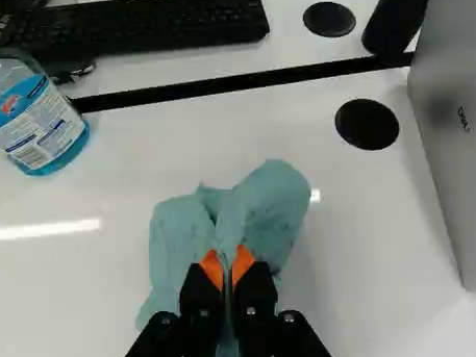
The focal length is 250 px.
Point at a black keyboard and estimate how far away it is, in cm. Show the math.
Position in the image: (217, 18)
Edge pixels: (0, 39), (265, 12)
Apparent size = √((265 − 0)² + (39 − 12)²) = 266 px
Physical size ≈ 43.2 cm
Depth = focal length × physical size ÷ apparent size = 250 × 43.2 ÷ 266 = 40.6 cm
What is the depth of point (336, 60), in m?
0.396
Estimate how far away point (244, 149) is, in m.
0.355
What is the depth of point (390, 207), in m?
0.319
